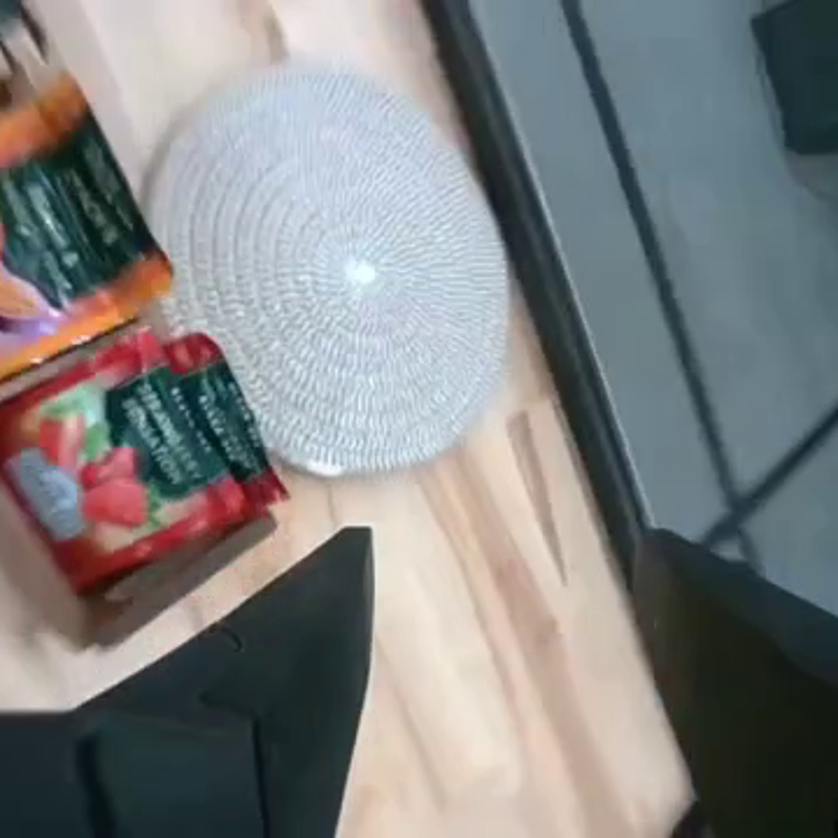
Query: Sideways distance, fingertips to the round white woven disc?
Result: left 2.4 inches
Query: Given the gripper's current pointing direction, how far ahead of the fingertips is the round white woven disc?
Result: approx. 10.4 inches
Query: In the camera's picture, would you move the gripper up or down to point at the round white woven disc?
Result: up
